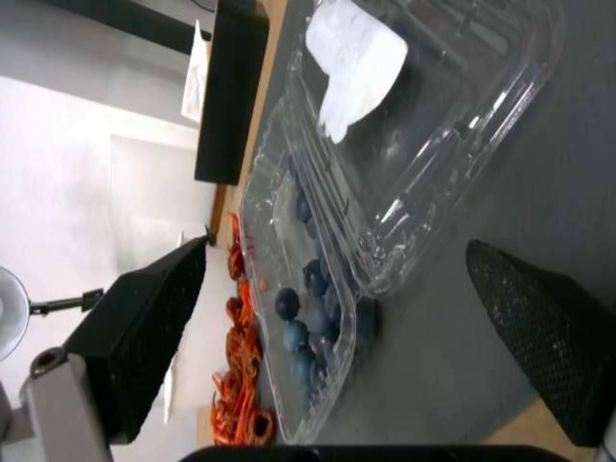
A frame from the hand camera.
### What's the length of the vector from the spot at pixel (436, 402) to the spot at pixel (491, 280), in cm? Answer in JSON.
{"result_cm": 5.2}

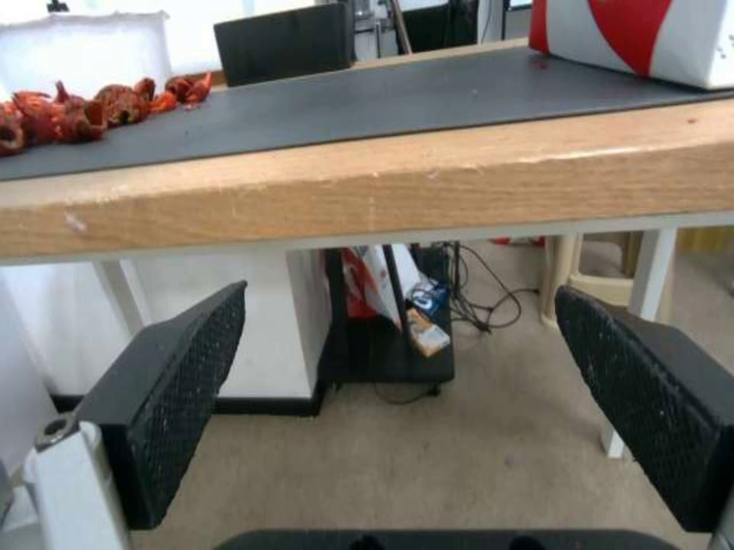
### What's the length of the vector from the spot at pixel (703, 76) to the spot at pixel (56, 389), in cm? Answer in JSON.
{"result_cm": 170.5}

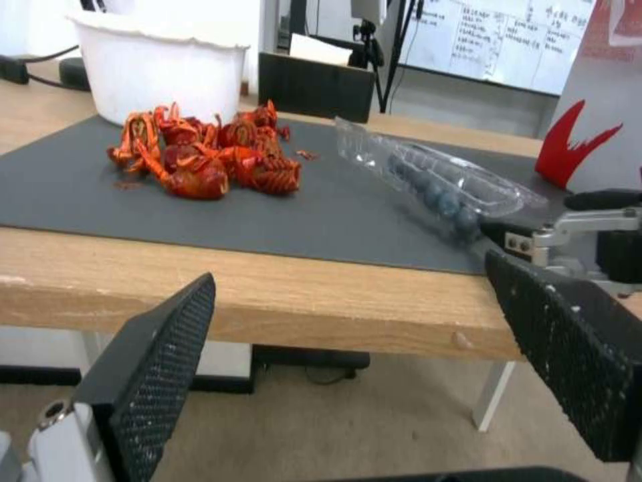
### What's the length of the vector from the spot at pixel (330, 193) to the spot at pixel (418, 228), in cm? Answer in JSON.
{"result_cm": 9.5}

